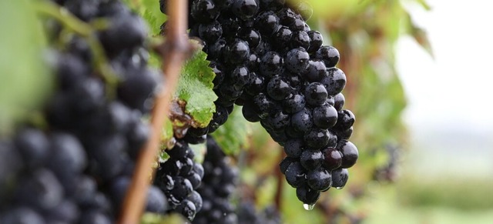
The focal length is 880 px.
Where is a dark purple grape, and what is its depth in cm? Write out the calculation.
Position in the image: (39, 190)
Edge pixels: (16, 190), (63, 190)
Size in pixels = 63 - 16 = 47 px
Physical size ≈ 1.4 cm
Distance from the camera = focal length * physical size / size in pixels = 880 * 1.4 / 47 = 26.2 cm
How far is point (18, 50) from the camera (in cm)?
25.4
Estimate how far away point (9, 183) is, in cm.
26.2
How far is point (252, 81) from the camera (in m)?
0.39
